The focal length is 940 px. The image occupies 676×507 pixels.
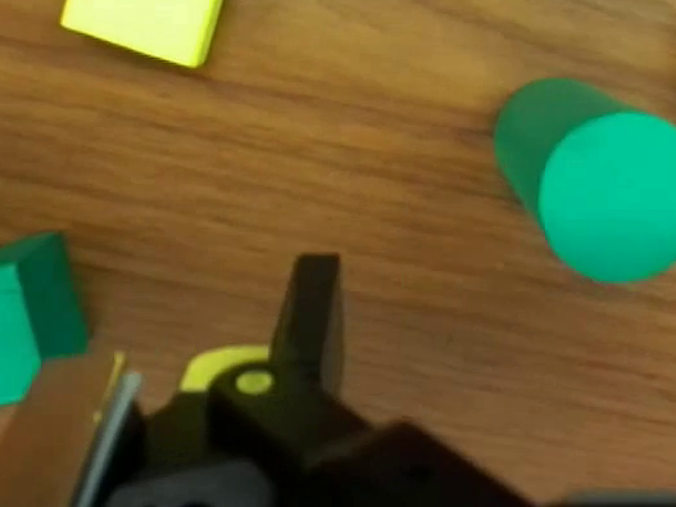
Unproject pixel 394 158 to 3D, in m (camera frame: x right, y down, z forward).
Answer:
(0.014, -0.023, 0.223)

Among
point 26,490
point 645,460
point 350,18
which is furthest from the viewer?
point 645,460

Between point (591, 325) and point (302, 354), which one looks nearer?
point (302, 354)

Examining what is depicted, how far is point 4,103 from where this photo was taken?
226mm

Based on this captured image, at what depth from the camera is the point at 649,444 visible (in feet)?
0.782

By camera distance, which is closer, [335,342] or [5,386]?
[335,342]

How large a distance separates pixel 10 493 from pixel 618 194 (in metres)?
0.104

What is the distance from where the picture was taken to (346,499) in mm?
91

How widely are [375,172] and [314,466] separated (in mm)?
135

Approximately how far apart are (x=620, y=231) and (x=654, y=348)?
83 millimetres

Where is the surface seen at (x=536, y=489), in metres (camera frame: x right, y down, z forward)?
(0.052, 0.061, 0.244)

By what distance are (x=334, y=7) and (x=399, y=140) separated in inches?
1.36

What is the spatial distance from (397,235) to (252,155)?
39 millimetres

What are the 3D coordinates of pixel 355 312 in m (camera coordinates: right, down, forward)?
(0.005, 0.014, 0.234)

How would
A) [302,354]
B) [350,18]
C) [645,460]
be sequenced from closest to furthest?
[302,354], [350,18], [645,460]

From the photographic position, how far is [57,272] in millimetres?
228

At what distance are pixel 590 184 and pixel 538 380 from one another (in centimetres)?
9.1

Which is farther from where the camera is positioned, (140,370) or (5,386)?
(140,370)

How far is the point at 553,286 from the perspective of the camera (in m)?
0.229

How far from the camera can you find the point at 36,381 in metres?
0.116

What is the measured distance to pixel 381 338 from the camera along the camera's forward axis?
23.6cm

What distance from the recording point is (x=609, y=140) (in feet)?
0.505

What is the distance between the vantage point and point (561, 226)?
6.29 inches
